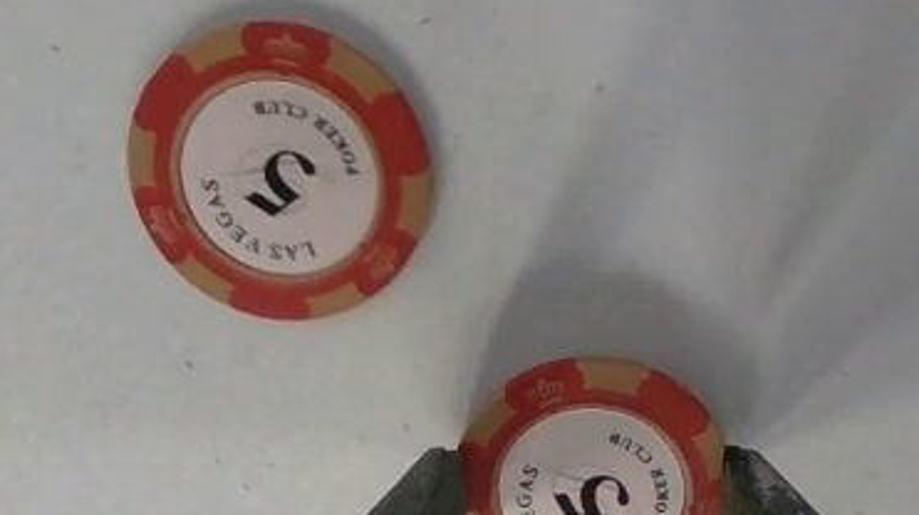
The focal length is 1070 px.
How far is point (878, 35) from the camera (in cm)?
13.3
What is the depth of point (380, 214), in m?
0.14
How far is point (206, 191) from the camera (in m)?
0.14
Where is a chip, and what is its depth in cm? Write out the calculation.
Position in the image: (273, 147)
Endpoints: (130, 170), (429, 170)
Span in the image = 429 − 130 = 299 px
Real span ≈ 4.0 cm
Depth = focal length × real span / span in the image = 1070 × 4.0 / 299 = 14.3 cm
